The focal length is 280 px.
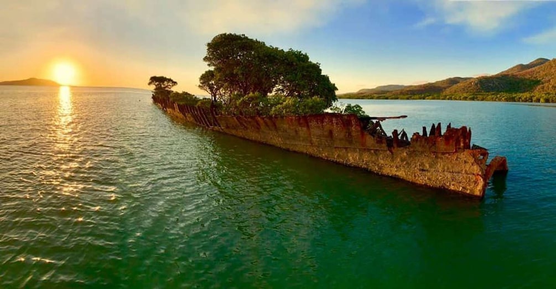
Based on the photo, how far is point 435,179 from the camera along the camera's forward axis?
1520 centimetres

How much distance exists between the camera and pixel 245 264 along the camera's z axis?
28.6 ft

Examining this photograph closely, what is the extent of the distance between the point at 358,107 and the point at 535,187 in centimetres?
1254

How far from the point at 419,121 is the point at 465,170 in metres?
40.6

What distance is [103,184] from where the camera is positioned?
50.2 ft

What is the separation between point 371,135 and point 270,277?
470 inches

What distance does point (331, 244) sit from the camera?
10070 mm

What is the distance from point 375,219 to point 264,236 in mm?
4899

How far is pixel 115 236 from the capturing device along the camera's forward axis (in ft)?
33.2

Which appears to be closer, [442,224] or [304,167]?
[442,224]

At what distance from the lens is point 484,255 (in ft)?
30.8

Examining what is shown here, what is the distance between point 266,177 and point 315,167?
3.85 metres

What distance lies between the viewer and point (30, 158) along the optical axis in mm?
19828

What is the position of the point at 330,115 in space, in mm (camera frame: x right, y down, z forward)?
(3587, -2023, 19219)

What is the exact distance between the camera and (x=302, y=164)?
2025 centimetres

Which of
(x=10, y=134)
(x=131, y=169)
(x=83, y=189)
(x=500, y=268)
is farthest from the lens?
(x=10, y=134)

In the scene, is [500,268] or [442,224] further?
[442,224]

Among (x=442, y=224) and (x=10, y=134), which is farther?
(x=10, y=134)

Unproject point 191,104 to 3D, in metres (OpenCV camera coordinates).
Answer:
(-18.07, -8.29, 57.97)

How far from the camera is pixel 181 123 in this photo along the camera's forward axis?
44.6 metres

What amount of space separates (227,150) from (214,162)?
4.39 meters

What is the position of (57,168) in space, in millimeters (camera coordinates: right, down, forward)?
(-14124, 1522, 17828)

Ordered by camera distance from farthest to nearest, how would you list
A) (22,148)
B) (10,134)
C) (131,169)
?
(10,134) > (22,148) > (131,169)
